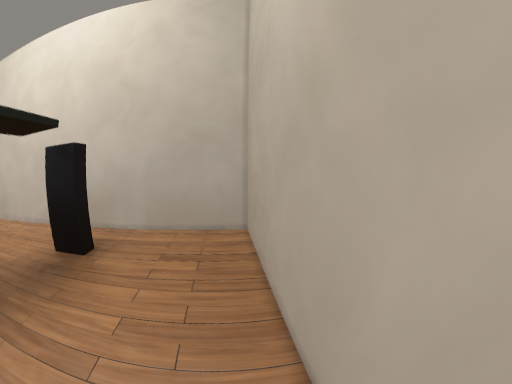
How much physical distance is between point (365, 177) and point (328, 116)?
0.131m

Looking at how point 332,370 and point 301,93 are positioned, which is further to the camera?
point 301,93

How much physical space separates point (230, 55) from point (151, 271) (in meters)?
1.505

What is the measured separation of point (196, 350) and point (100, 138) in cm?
157.9

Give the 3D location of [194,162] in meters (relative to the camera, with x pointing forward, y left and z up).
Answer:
(1.425, 0.426, 0.204)

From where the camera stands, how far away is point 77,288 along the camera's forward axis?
22.19 inches

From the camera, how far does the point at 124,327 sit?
44.5 cm

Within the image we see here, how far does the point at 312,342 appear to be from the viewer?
13.55 inches

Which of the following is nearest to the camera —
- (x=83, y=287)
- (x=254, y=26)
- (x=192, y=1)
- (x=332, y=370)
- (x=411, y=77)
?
(x=411, y=77)

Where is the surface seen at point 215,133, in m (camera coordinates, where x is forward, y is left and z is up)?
(1.424, 0.281, 0.406)

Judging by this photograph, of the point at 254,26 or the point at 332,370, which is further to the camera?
the point at 254,26

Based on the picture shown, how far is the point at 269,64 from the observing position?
706mm

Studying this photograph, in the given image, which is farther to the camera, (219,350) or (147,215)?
(147,215)

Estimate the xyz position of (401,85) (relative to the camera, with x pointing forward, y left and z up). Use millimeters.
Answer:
(150, -137, 100)

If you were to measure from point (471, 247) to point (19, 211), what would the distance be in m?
2.771

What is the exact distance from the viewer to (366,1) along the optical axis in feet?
0.521

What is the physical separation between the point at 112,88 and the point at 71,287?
1.426 m

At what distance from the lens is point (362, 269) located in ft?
0.733

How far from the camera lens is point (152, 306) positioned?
22.60 inches

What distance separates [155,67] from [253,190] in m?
1.195

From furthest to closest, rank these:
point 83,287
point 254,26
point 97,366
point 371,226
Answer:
point 254,26, point 83,287, point 97,366, point 371,226

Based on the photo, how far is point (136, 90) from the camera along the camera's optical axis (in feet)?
4.245

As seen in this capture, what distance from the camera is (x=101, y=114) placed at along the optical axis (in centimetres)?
126.8
